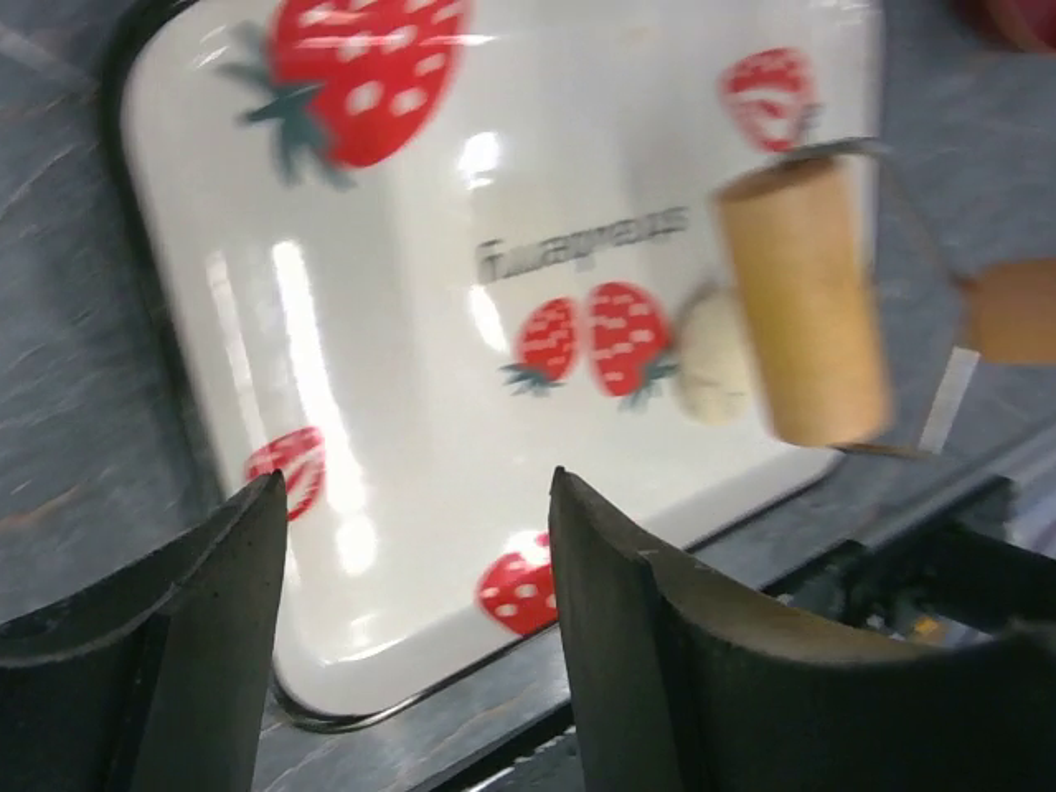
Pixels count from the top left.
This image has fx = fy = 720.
By my estimate, the strawberry-print tray is 256 millimetres from the camera.
The span of the wooden roller seen at <789, 223> along its longest direction is 101 millimetres.
The strawberry-print tray seen at <424, 169> and the wooden roller seen at <789, 223> are 122 millimetres apart.
In camera coordinates, the wooden roller seen at <789, 223> has a depth of 222 millimetres.
